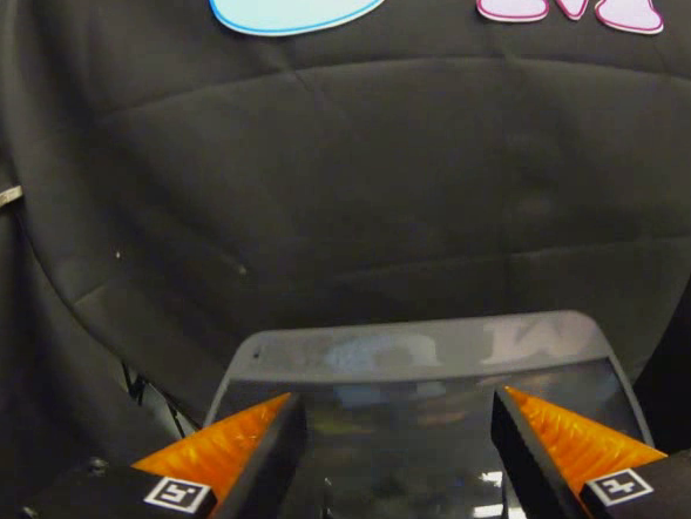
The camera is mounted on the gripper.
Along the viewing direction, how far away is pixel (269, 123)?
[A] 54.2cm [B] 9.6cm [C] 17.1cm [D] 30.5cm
A
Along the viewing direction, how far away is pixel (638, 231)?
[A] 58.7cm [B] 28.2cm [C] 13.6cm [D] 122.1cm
A
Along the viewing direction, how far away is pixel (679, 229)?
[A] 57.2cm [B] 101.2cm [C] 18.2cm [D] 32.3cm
A
